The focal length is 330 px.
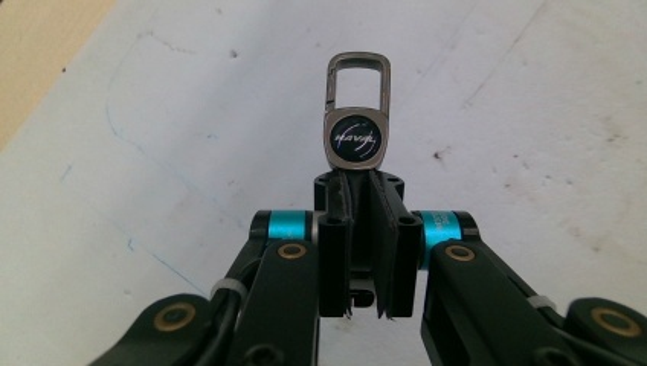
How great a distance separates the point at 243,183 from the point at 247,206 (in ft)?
0.052

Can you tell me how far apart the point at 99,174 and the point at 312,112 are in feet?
0.509

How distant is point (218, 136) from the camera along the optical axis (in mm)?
228

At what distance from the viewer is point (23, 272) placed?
0.752 feet

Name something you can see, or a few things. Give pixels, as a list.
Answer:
- key fob (354, 115)

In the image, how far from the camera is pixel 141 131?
231 mm

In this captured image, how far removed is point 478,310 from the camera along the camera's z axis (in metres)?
0.050

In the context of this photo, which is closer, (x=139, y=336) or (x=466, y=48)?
(x=139, y=336)

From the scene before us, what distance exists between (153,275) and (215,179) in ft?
0.257

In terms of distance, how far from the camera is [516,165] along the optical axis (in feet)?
0.714

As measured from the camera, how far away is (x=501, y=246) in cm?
21.5

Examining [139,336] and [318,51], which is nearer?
[139,336]

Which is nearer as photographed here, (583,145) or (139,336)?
(139,336)

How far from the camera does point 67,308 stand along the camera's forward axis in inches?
8.91

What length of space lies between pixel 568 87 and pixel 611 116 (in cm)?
3.3

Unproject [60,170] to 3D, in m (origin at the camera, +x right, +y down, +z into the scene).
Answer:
(-0.185, -0.009, 0.232)

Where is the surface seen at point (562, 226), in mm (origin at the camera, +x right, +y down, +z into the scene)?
(157, 29, 214)

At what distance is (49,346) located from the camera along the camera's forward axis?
0.225 meters
